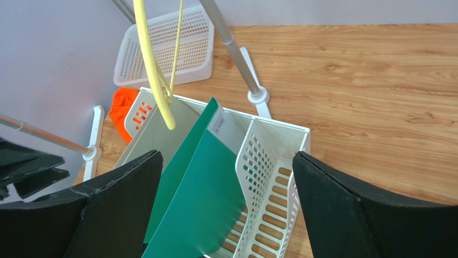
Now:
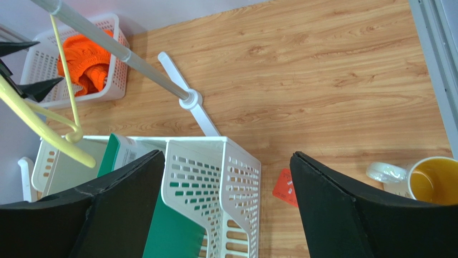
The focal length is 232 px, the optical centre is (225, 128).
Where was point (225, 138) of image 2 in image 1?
[308, 129]
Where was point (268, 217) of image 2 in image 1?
[303, 224]
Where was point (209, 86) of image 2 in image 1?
[278, 89]
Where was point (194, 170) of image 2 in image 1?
[258, 153]
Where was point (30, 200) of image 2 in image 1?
[94, 142]
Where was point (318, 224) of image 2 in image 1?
on the gripper
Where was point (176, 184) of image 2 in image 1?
[246, 158]
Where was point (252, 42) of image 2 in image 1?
[331, 59]
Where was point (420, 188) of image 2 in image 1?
out of view
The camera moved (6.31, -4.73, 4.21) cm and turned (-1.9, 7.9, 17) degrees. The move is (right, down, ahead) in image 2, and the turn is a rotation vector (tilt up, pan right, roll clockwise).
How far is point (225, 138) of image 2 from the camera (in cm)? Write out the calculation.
Match in image 1: (308, 129)
Lens distortion: small
With the camera's turn undone = (308, 129) rotated by (1.9, -7.9, -17) degrees = (270, 103)
Shift in x = 270 - 225 = 45 px
Pixels from centre = 270 - 225 = 45 px
Depth = (focal length * move right - pixels from centre * move ahead) / shift = (232 * 6.31 - 45 * 4.21) / 45 = (1463.92 - 189.45) / 45 = 1274.47 / 45 = 28.3 cm
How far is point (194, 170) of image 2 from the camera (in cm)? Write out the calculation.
Match in image 1: (258, 153)
Lens distortion: small
With the camera's turn undone = (258, 153) rotated by (1.9, -7.9, -17) degrees = (231, 139)
Shift in x = 231 - 194 = 37 px
Pixels from centre = 231 - 225 = 6 px
Depth = (focal length * move right - pixels from centre * move ahead) / shift = (232 * 6.31 - 6 * 4.21) / 37 = (1463.92 - 25.26) / 37 = 1438.66 / 37 = 38.9 cm
